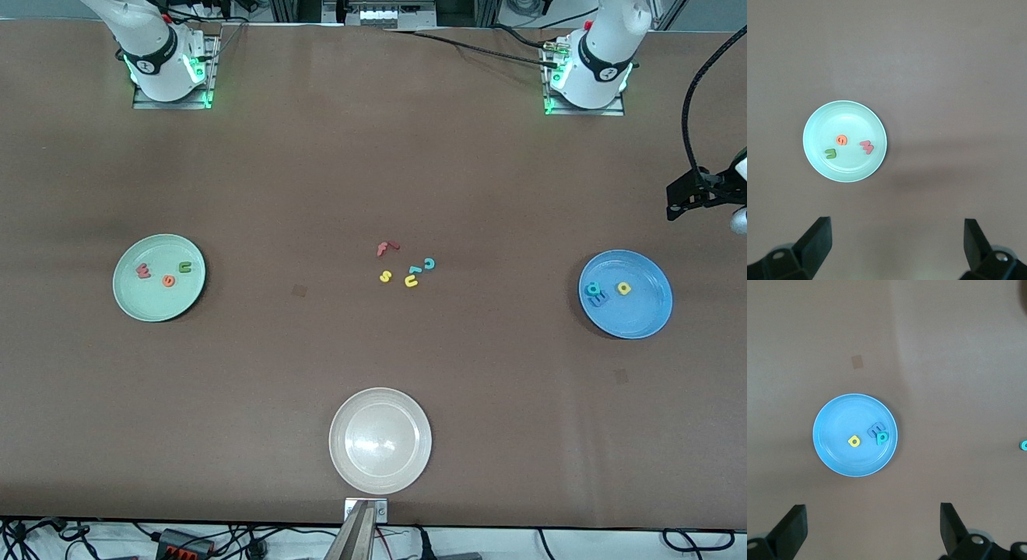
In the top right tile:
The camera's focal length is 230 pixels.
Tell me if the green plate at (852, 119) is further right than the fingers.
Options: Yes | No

No

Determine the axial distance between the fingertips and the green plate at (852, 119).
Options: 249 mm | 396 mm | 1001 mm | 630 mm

396 mm

